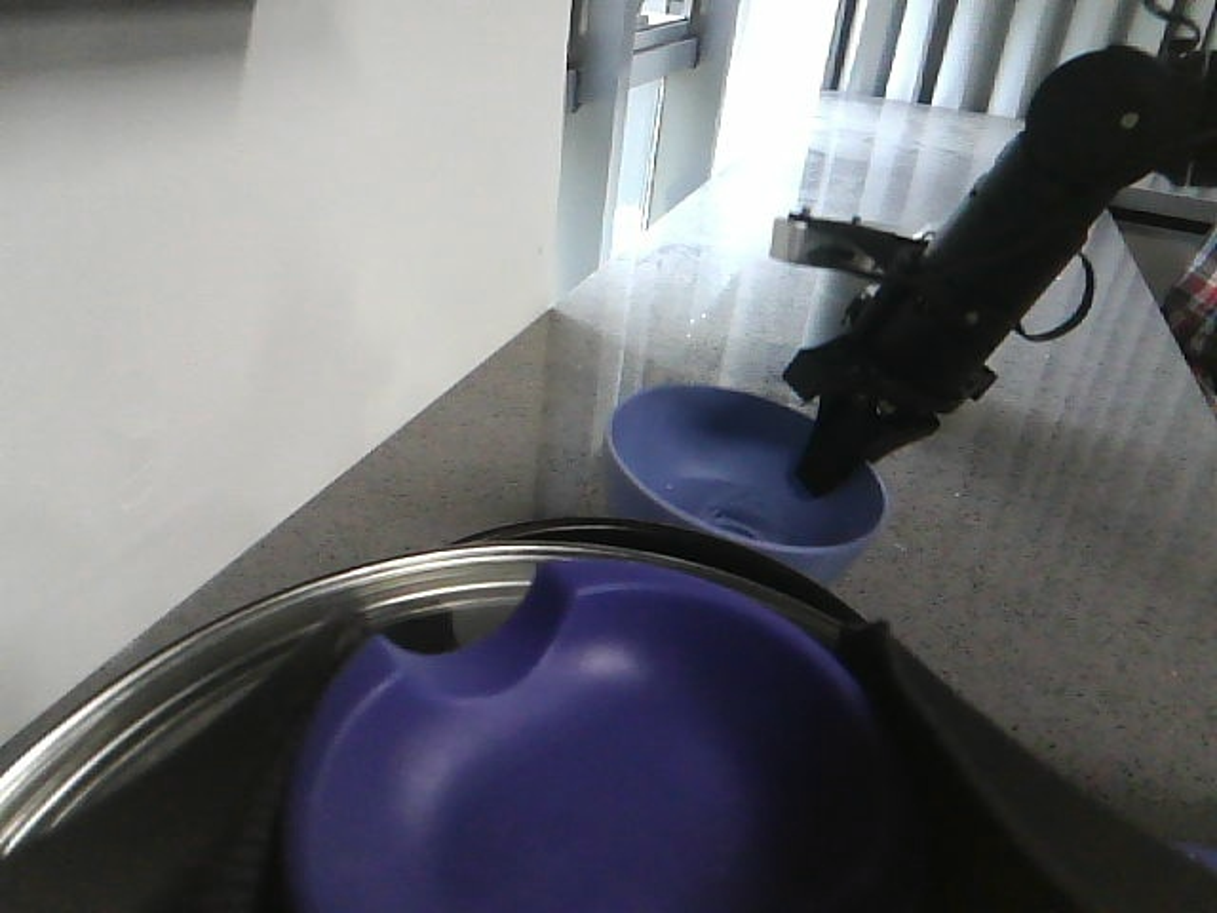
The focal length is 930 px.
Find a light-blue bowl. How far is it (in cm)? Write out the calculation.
Pixel: (704, 457)
Opposite edges: (608, 429), (881, 519)
Span in the image = √((881 - 608)² + (519 - 429)²) = 287 px
Real span ≈ 15.1 cm
Depth = focal length × real span / span in the image = 930 × 15.1 / 287 = 48.9 cm
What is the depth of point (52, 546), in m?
0.38
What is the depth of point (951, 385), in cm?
46.0
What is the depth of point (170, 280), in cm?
40.1
